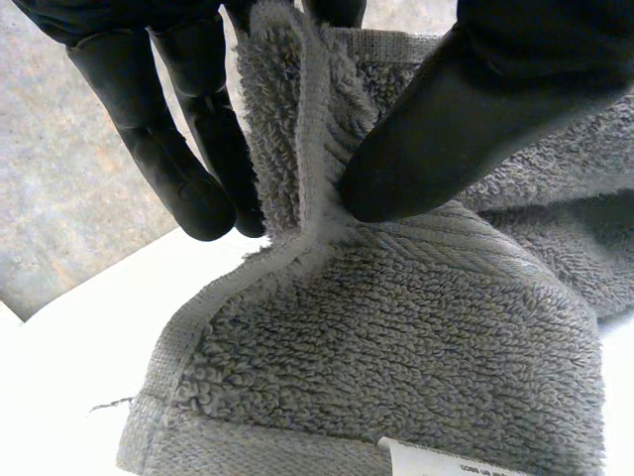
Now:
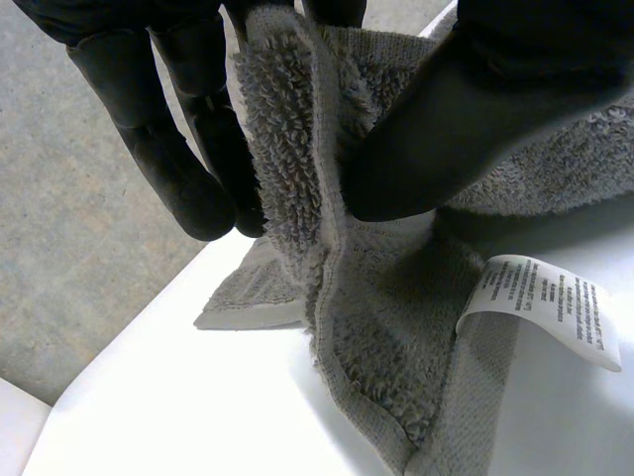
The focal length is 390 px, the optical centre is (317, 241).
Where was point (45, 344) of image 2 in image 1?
[30, 263]
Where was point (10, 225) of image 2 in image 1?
[24, 143]
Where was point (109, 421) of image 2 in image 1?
[75, 356]
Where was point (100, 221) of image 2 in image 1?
[111, 162]
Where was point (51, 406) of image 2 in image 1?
[22, 321]
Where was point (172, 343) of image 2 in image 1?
[151, 300]
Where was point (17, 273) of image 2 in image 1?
[20, 190]
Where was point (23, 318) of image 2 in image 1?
[15, 234]
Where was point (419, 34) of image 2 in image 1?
hidden
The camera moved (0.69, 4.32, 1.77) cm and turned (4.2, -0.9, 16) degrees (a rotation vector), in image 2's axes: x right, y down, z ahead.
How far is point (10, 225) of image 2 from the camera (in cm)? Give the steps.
In image 1: (24, 143)
Lens distortion: small
With the camera's turn undone = (24, 143) rotated by (-4.2, 0.9, -16) degrees = (24, 255)
Shift in y = 255 - 225 = 30 px
Pixels from centre = 255 - 241 = 14 px
Depth = (focal length * move down - pixels from centre * move ahead) / shift = (390 * 4.32 - 14 * 1.77) / 30 = (1684.8 - 24.78) / 30 = 1660.02 / 30 = 55.3 cm
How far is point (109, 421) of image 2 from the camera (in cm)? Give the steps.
In image 1: (75, 356)
Lens distortion: small
With the camera's turn undone = (75, 356) rotated by (-4.2, 0.9, -16) degrees = (122, 450)
Shift in y = 450 - 421 = 29 px
Pixels from centre = 450 - 241 = 209 px
Depth = (focal length * move down - pixels from centre * move ahead) / shift = (390 * 4.32 - 209 * 1.77) / 29 = (1684.8 - 369.93) / 29 = 1314.87 / 29 = 45.3 cm
